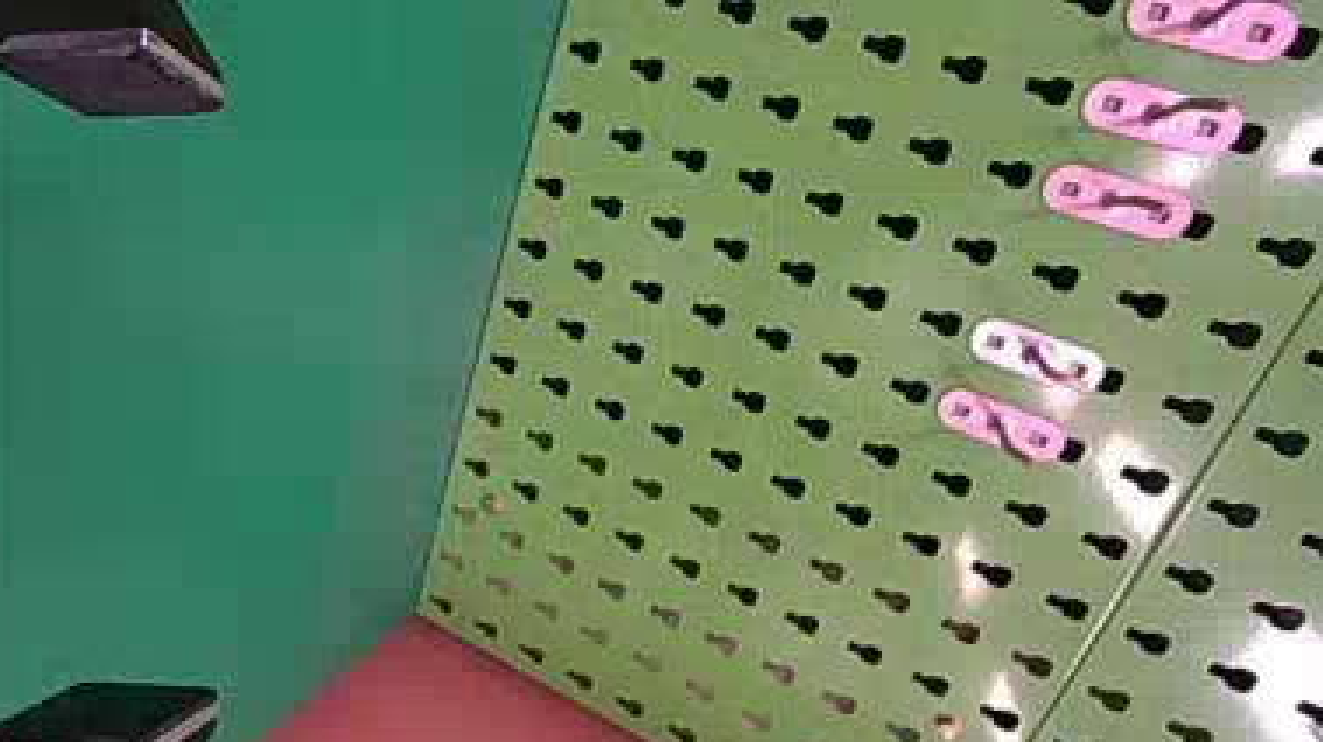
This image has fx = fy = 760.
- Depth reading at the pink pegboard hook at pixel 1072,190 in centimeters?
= 47.6
